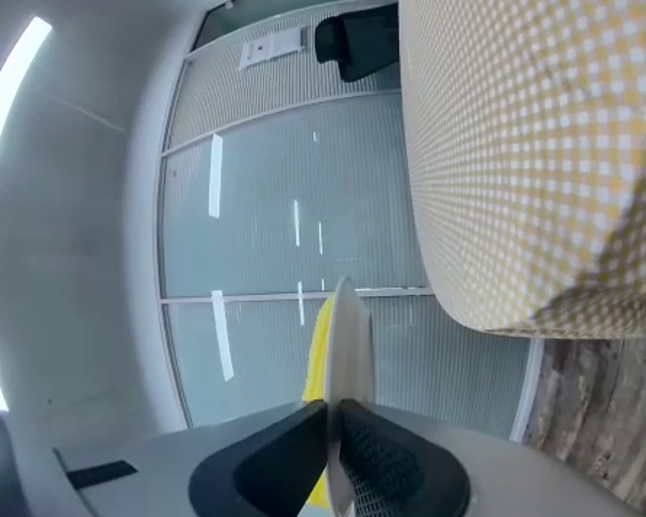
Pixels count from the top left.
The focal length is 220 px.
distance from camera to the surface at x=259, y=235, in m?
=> 1.187
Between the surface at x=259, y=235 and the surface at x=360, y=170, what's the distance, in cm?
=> 62.9
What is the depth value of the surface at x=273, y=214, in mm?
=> 1173
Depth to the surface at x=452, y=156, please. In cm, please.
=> 40.2
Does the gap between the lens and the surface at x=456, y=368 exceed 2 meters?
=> No.
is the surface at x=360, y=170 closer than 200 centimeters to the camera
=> Yes.
